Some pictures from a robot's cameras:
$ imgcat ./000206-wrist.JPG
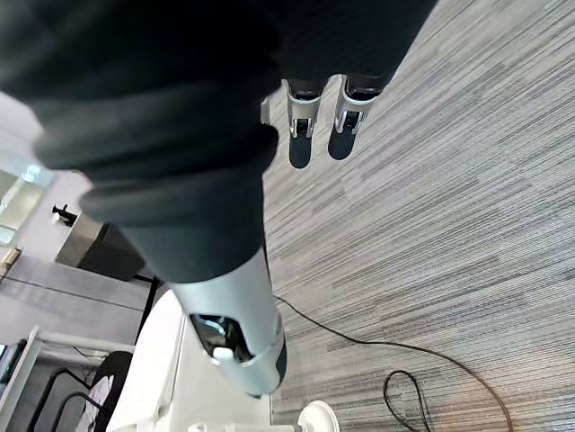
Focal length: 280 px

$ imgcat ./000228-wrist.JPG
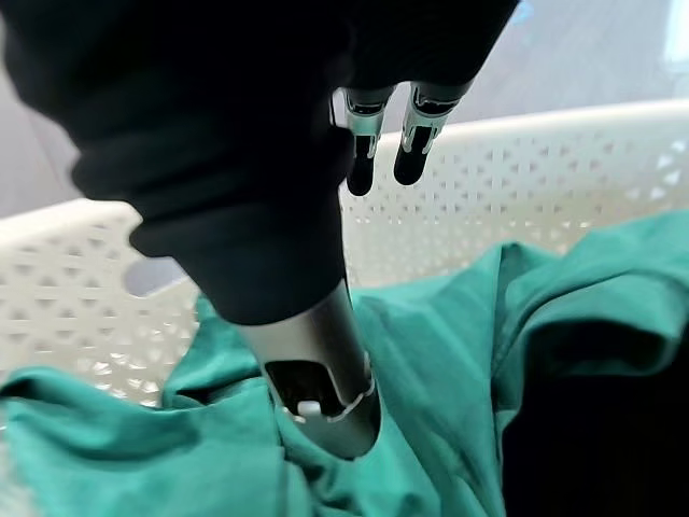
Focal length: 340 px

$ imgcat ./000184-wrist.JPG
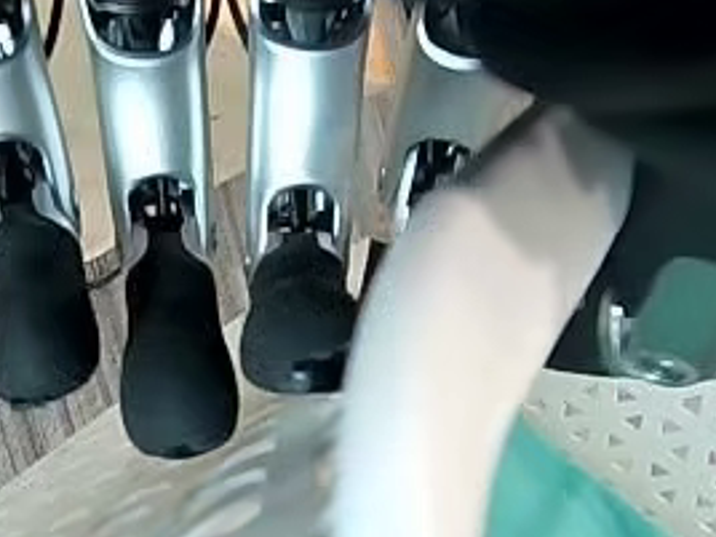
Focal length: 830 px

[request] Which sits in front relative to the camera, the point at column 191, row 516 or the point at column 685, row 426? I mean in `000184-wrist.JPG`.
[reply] point at column 191, row 516
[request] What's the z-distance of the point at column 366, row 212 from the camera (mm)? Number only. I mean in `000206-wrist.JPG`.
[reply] 948
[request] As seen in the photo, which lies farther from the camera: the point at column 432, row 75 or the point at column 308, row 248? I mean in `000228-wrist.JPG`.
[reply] point at column 432, row 75
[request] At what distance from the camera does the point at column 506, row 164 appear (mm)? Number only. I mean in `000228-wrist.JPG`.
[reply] 248
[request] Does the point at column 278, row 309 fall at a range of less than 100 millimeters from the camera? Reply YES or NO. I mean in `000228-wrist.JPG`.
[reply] YES
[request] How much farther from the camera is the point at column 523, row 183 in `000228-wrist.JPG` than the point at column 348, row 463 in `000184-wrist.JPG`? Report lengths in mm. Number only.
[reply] 190
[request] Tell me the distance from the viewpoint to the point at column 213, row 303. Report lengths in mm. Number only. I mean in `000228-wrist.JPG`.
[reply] 65
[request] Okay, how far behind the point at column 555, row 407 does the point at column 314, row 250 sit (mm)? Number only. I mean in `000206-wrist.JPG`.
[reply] 592
